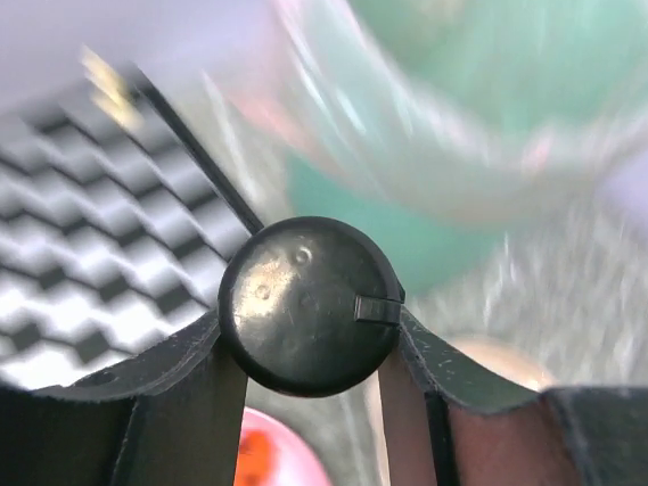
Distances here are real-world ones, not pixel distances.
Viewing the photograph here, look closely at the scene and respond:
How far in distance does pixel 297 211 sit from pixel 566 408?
423 millimetres

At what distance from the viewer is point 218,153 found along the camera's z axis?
0.495m

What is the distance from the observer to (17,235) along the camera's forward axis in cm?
39.8

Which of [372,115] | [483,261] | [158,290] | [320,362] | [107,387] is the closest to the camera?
[107,387]

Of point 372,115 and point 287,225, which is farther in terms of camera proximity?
point 372,115

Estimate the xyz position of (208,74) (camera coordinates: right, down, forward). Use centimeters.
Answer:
(-13.9, -20.4, 54.4)

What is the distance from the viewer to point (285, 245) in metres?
0.106

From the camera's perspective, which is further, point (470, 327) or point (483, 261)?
point (483, 261)

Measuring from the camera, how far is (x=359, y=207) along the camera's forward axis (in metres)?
0.292

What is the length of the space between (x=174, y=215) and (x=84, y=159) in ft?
0.360

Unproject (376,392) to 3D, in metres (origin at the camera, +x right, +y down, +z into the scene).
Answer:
(0.044, 0.126, 0.374)

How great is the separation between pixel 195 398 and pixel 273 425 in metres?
0.292

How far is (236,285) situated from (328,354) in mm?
28

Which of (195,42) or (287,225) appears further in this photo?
(195,42)

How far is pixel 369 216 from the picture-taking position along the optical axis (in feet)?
0.949

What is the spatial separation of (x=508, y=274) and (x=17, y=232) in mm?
483

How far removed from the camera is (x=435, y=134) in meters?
0.201

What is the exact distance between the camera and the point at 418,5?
335mm

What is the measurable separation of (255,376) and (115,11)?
44.6cm

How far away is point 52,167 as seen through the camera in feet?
1.427

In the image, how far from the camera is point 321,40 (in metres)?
0.225

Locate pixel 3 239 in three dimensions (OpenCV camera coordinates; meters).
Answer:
(-0.281, -0.003, 0.394)

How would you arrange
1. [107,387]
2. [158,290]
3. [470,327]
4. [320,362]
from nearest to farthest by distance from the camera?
1. [107,387]
2. [320,362]
3. [158,290]
4. [470,327]
